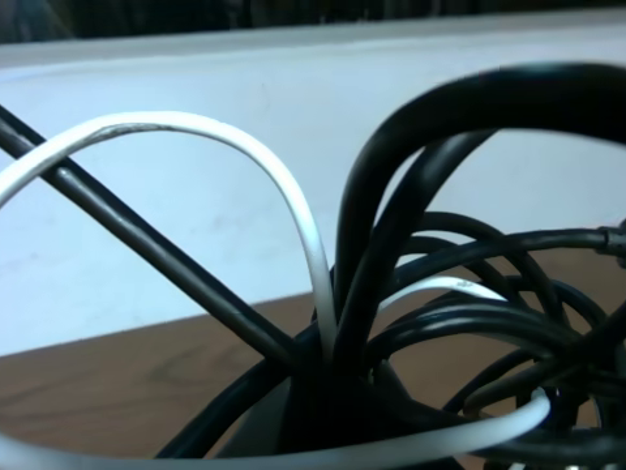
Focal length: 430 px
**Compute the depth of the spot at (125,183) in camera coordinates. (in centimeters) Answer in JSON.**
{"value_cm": 52.5}

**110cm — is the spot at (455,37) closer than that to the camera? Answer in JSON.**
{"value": true}

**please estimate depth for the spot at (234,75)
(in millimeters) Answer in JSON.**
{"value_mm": 495}

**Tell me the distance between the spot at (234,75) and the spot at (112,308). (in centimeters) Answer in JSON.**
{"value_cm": 36.2}

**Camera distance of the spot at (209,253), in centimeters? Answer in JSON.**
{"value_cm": 60.0}

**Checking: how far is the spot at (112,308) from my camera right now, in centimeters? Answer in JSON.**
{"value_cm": 60.7}

